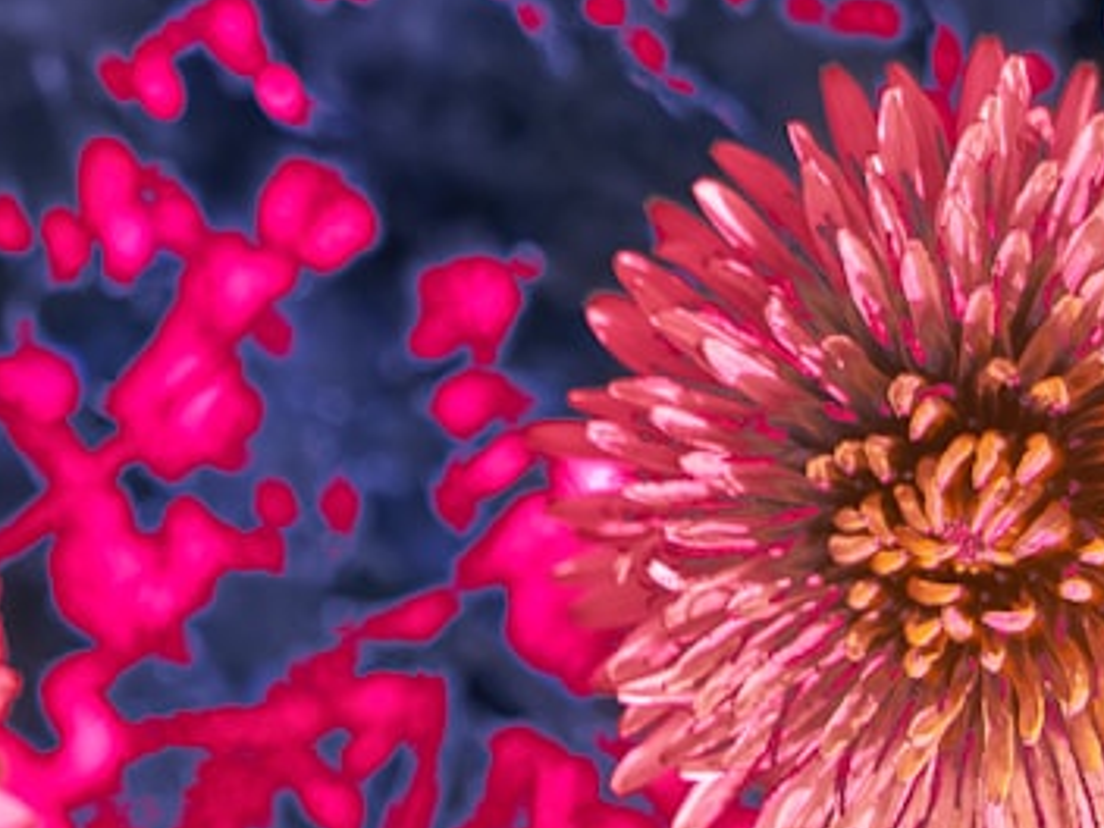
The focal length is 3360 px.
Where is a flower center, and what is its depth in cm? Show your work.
Pixel: (955, 528)
Endpoints: (939, 675), (951, 387)
Span in the image = sqrt((951 - 939)^2 + (675 - 387)^2) = 288 px
True span: about 1.3 cm
Distance from the camera = focal length * true span / span in the image = 3360 * 1.3 / 288 = 15.2 cm
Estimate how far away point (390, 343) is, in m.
0.151
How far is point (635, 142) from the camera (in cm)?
15.3
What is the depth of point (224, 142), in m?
0.151
